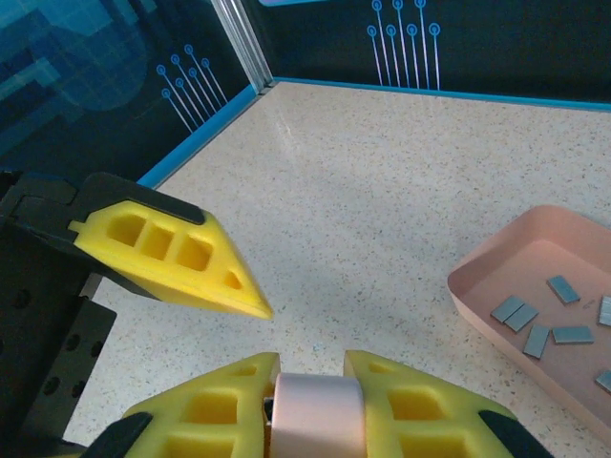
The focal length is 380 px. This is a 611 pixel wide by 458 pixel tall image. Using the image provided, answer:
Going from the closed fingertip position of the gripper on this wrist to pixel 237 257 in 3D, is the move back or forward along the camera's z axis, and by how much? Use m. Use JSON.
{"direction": "forward", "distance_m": 0.030}

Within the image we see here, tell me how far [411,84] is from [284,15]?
28.6cm

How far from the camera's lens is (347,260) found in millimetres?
427

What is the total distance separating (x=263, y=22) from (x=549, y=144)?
59.3 centimetres

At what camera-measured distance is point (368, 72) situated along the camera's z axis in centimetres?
67.6

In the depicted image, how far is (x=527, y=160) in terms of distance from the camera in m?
0.434

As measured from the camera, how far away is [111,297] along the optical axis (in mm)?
525

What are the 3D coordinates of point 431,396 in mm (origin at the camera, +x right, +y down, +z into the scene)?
(23, 30, 68)

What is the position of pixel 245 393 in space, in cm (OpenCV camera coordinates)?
(-1.1, 3.0, 6.9)

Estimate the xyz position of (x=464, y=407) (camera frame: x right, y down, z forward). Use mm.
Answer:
(27, 30, 63)

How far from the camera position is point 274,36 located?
0.770m

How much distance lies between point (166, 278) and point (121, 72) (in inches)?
27.24

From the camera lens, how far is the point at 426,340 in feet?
1.109

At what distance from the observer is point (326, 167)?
1.817ft

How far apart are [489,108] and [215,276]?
0.524 meters

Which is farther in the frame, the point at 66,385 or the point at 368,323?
the point at 368,323

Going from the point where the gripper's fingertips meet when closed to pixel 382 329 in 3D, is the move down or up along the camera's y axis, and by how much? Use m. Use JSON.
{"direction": "down", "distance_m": 0.058}

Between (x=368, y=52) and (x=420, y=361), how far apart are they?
53.4 centimetres

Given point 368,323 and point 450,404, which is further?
point 368,323

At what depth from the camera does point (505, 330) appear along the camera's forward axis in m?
0.317

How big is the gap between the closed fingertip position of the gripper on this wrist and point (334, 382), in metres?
0.026

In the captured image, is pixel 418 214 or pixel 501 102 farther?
pixel 501 102

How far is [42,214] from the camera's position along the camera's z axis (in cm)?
11.3

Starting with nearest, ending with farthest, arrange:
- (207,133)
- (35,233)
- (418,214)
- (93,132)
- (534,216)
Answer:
(35,233) → (534,216) → (418,214) → (93,132) → (207,133)

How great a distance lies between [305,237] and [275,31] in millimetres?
507

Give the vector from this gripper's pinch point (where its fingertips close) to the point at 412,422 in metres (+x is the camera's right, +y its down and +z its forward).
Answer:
(0.015, -0.004, -0.034)

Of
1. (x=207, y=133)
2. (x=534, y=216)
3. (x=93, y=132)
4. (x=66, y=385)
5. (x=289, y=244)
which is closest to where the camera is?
(x=66, y=385)
